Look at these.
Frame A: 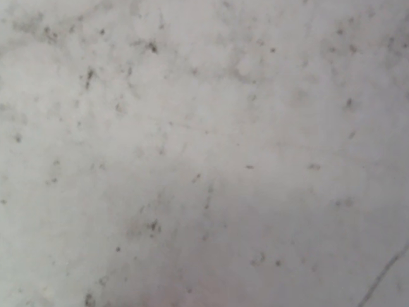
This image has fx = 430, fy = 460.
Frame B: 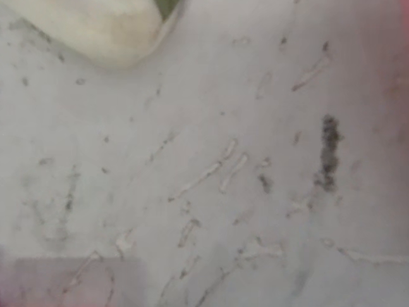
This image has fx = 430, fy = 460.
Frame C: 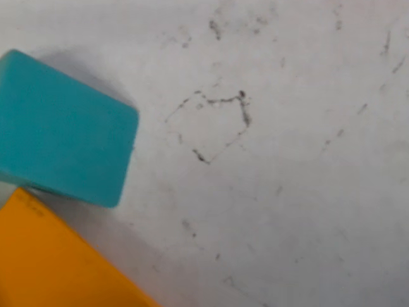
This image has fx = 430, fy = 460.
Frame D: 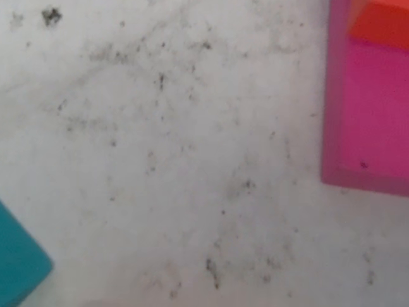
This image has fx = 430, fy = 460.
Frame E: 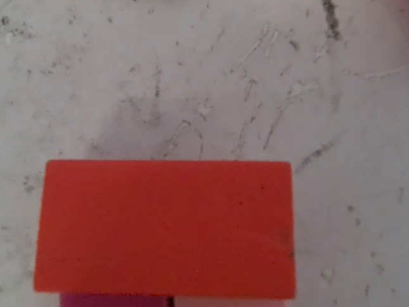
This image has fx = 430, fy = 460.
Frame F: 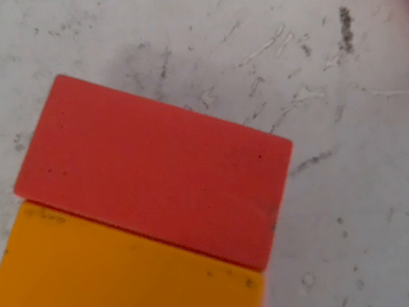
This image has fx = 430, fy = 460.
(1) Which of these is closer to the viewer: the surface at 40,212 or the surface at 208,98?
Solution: surface at 40,212
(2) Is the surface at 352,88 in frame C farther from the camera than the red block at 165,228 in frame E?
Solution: yes
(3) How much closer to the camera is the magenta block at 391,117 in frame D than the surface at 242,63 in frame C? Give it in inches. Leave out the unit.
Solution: 1.2
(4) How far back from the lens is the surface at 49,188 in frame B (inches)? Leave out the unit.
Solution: 4.0
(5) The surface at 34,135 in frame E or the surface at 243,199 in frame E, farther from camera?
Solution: surface at 34,135 in frame E
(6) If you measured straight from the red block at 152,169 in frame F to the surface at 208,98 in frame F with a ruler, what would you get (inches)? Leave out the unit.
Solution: 1.7
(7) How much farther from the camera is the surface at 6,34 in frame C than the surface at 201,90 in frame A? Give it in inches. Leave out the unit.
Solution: 1.6
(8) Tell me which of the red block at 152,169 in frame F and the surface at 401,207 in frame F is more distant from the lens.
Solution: surface at 401,207 in frame F
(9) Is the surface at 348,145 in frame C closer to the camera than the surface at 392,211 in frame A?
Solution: no
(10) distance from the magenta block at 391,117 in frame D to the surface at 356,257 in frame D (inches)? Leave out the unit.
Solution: 1.3
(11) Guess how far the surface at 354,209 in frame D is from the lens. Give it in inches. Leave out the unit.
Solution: 4.5
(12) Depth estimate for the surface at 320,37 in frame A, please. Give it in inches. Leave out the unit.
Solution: 4.1
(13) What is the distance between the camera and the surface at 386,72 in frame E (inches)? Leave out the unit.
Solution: 5.5
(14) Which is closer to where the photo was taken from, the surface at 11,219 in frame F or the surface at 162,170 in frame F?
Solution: surface at 162,170 in frame F
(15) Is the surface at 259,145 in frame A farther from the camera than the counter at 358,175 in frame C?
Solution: no
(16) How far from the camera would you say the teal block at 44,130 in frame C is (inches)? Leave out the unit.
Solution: 4.4
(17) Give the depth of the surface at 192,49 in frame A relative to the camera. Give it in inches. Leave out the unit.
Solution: 4.0
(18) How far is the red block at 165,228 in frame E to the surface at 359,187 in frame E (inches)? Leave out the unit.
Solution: 2.5
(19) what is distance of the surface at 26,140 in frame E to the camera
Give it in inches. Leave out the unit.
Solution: 5.3
